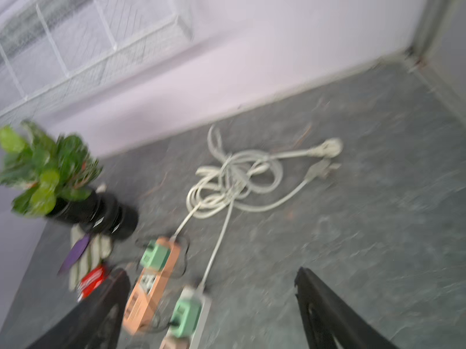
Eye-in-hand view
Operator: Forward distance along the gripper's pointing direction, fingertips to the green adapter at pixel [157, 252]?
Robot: 21 centimeters
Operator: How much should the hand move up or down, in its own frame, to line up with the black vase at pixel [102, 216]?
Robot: 20 centimeters down
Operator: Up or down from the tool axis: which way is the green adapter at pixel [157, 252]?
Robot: Down
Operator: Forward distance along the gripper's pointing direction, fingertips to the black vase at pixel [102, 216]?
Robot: 29 centimeters
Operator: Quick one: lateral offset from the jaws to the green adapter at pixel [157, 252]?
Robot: 10 centimeters left
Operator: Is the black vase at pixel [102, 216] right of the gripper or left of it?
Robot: Left
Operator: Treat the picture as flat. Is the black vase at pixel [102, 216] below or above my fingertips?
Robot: Above
